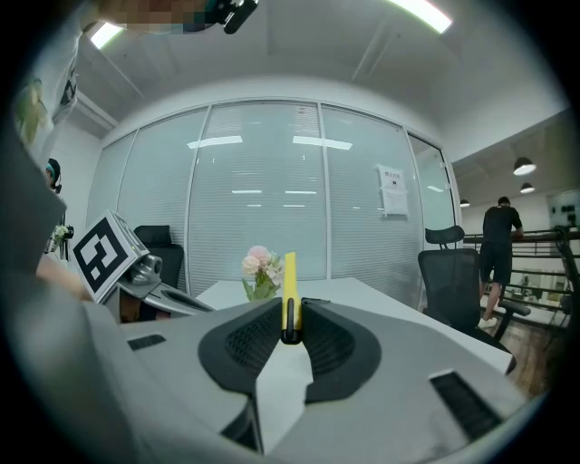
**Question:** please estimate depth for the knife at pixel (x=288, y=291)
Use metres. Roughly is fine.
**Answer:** I'd estimate 0.12 m.

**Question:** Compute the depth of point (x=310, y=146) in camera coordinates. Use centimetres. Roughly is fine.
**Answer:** That's 105 cm.

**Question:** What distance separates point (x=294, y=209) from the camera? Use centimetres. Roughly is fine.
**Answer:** 101 cm or so.

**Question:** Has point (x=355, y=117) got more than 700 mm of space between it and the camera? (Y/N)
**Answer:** Y

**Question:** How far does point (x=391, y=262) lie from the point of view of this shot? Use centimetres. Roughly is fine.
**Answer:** It's roughly 106 cm from the lens.

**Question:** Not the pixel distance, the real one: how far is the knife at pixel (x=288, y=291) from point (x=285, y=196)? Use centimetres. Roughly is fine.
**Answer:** Straight line: 94 cm.

